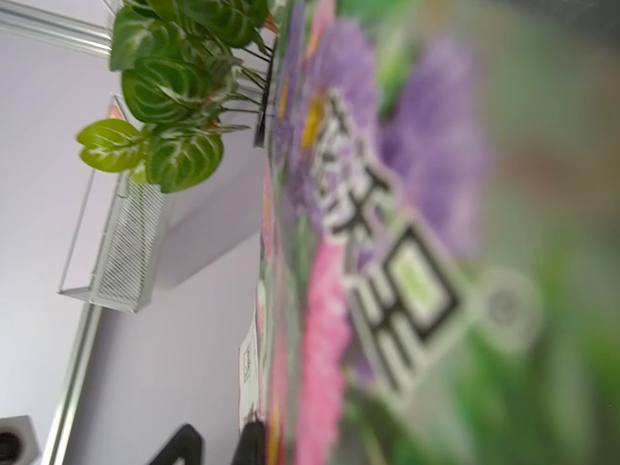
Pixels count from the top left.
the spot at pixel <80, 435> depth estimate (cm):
55.5
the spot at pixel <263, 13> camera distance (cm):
22.8
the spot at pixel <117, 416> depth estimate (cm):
57.2
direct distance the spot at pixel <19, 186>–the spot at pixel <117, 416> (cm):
38.8
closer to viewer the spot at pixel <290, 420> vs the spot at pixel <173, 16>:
spot at pixel <290, 420>
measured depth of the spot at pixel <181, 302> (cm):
61.4
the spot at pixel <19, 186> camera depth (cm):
55.3
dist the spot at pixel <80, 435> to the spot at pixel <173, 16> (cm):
61.7
